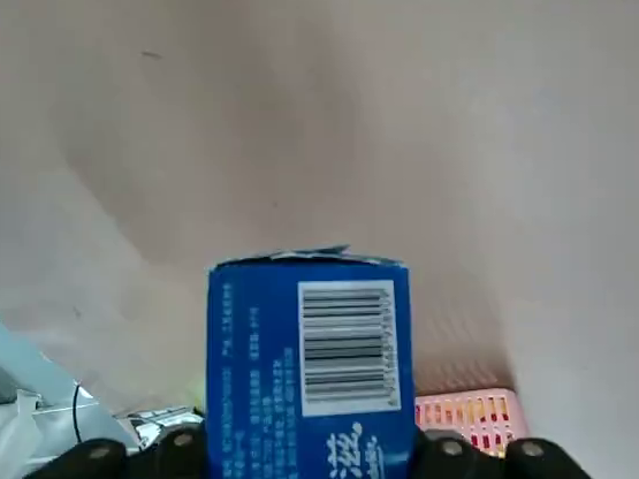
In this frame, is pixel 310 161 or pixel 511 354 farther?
pixel 511 354

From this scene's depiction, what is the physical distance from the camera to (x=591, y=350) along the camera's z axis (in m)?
0.634

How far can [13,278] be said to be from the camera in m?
0.702

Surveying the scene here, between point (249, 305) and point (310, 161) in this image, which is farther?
point (310, 161)

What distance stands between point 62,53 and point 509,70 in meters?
0.452

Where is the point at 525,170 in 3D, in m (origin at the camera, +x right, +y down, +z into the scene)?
(0.225, -0.075, 0.482)

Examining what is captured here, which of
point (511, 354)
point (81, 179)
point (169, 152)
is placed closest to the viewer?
point (169, 152)

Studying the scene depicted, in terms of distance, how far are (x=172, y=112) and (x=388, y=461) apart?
478 millimetres

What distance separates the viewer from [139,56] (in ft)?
1.532

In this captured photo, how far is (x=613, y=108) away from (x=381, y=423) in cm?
46.2

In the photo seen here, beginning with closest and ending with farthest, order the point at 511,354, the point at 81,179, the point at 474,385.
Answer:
the point at 81,179 → the point at 511,354 → the point at 474,385

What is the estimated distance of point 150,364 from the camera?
0.797 m

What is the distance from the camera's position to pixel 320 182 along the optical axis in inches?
20.67

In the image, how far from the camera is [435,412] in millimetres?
705

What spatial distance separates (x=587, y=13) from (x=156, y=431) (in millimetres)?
969

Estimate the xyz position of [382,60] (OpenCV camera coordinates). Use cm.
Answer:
(6.1, -17.3, 43.4)

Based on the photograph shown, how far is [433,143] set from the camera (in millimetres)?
478

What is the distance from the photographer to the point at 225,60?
456 mm

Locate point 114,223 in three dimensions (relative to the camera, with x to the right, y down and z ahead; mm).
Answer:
(-275, -20, 608)

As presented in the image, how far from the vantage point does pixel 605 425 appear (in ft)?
2.418

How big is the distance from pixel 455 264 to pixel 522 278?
9.1 centimetres

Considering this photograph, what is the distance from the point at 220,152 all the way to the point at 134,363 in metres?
0.480

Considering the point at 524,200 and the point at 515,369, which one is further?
the point at 515,369
